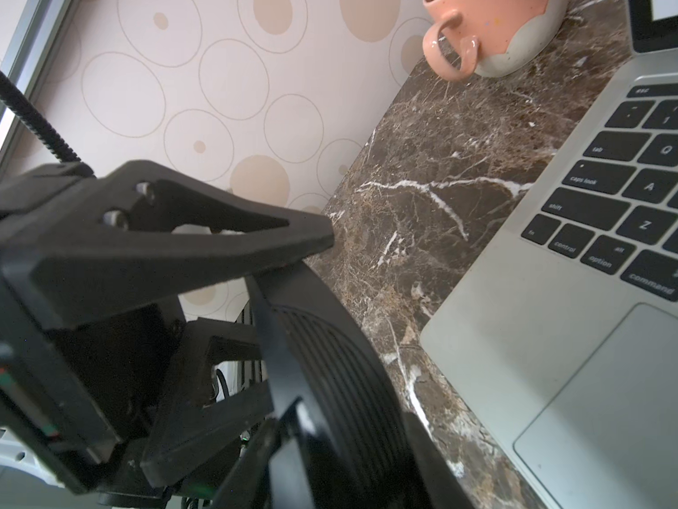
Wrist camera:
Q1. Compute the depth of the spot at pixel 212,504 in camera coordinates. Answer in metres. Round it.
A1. 0.06 m

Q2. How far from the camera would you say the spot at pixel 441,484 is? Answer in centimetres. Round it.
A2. 6 cm

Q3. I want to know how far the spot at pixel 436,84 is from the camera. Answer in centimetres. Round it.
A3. 39 cm

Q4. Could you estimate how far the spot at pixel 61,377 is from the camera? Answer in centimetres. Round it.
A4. 8 cm

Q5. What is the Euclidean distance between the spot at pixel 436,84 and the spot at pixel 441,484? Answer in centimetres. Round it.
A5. 42 cm

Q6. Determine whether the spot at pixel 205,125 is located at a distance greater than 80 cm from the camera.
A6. no

